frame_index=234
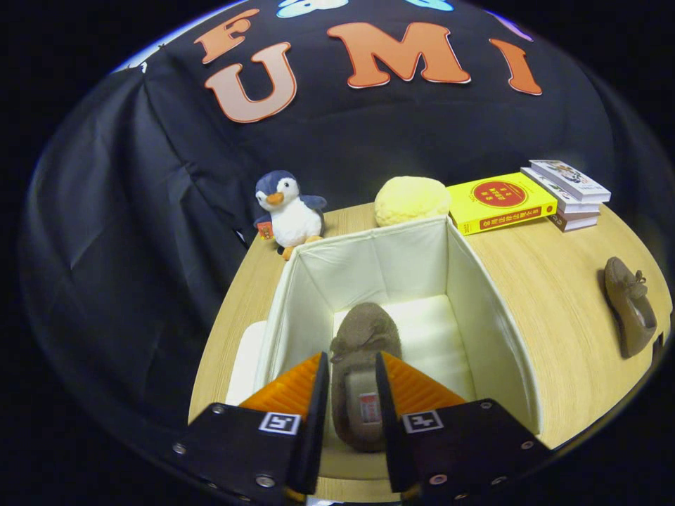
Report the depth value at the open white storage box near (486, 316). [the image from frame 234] The camera sees the open white storage box near (486, 316) at a depth of 16.8 cm.
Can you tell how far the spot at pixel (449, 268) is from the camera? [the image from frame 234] The depth at the spot at pixel (449, 268) is 27.7 cm.
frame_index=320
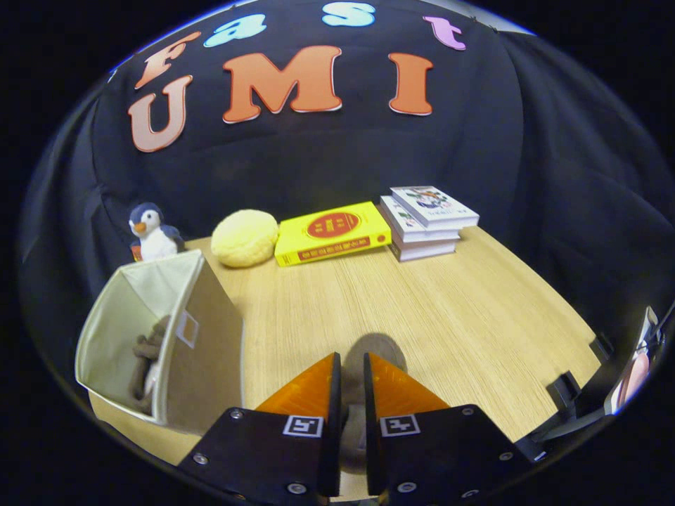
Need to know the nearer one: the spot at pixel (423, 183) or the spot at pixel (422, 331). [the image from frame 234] Of the two, the spot at pixel (423, 183) and the spot at pixel (422, 331), the one nearest the camera is the spot at pixel (422, 331).
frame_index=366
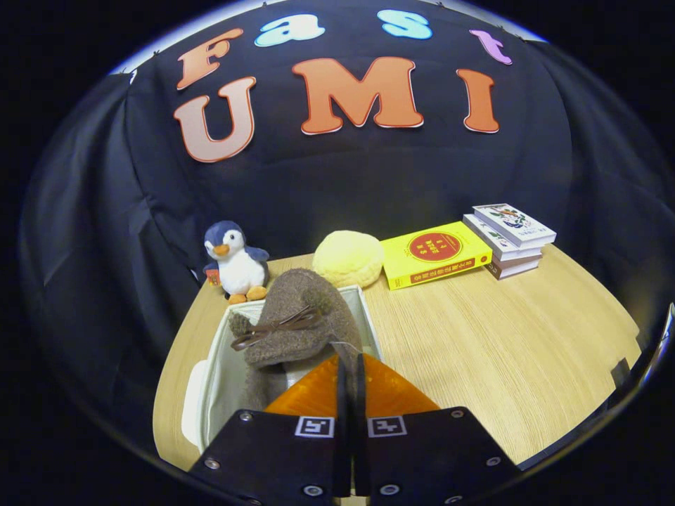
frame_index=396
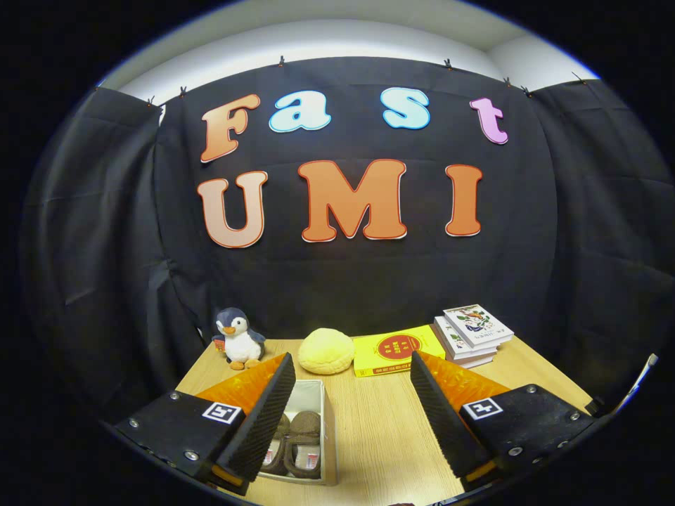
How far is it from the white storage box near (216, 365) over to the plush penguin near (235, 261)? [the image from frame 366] Measured in 3D, the distance from the white storage box near (216, 365) to the plush penguin near (235, 261) is 31.7 cm.
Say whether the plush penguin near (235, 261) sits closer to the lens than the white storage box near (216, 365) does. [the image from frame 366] no
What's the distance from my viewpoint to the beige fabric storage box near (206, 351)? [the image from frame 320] The picture puts the beige fabric storage box near (206, 351) at a depth of 20.8 cm.
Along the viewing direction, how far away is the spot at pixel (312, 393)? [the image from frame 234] The spot at pixel (312, 393) is at a depth of 9.1 cm.
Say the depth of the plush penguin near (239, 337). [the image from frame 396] Looking through the camera, the plush penguin near (239, 337) is about 58.2 cm away.
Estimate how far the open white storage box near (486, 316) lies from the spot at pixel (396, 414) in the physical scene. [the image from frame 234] The open white storage box near (486, 316) lies at a distance from the spot at pixel (396, 414) of about 15.0 cm.
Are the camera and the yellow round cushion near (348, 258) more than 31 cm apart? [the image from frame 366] yes
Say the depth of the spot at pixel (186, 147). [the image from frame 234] The spot at pixel (186, 147) is at a depth of 62.4 cm.
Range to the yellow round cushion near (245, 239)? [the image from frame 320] The estimated depth of the yellow round cushion near (245, 239) from the camera is 46.7 cm.
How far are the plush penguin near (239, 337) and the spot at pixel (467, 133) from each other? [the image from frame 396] A straight line from the plush penguin near (239, 337) to the spot at pixel (467, 133) would be 115.6 cm long.
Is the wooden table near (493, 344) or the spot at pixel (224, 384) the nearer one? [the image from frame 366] Checking the wooden table near (493, 344) against the spot at pixel (224, 384), the one with less depth is the spot at pixel (224, 384).
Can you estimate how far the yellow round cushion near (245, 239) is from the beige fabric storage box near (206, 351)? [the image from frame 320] Measured in 3D, the distance from the beige fabric storage box near (206, 351) to the yellow round cushion near (245, 239) is 30.8 cm.
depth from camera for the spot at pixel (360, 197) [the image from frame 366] From where the picture was taken, the spot at pixel (360, 197) is about 69.3 cm away.
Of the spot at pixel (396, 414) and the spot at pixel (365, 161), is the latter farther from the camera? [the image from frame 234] yes
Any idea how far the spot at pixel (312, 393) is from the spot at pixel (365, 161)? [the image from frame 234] Straight-line distance, the spot at pixel (312, 393) to the spot at pixel (365, 161): 68.3 cm.
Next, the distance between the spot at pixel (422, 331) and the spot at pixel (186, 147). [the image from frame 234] In the real scene, the spot at pixel (422, 331) and the spot at pixel (186, 147) are separated by 94.9 cm, point to point.
